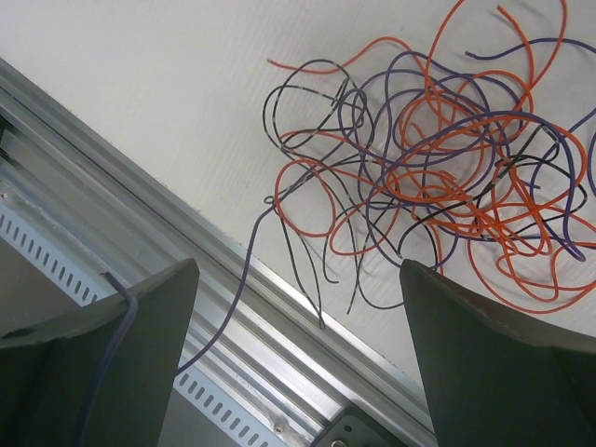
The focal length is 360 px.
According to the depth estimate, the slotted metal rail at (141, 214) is thirteen inches from the camera.
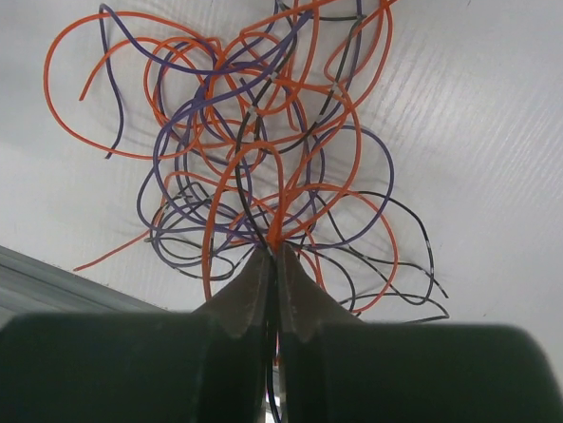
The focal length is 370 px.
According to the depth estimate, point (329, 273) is nine inches from the camera.
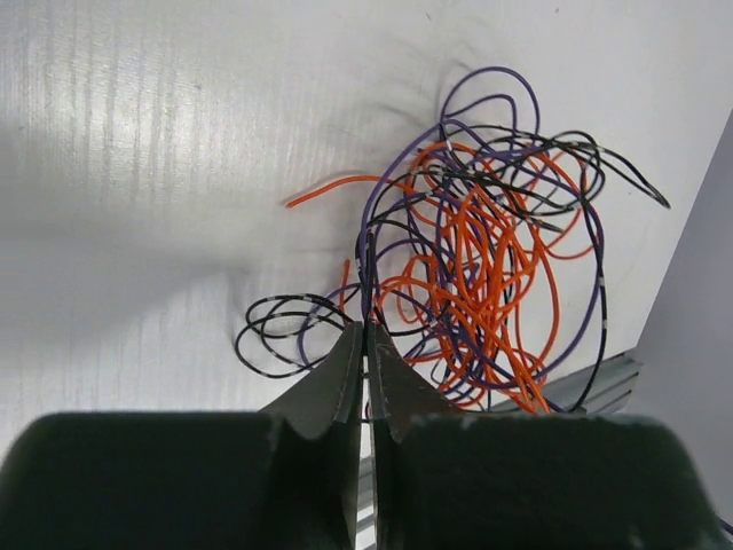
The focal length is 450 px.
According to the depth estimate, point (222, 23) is five inches from the camera.
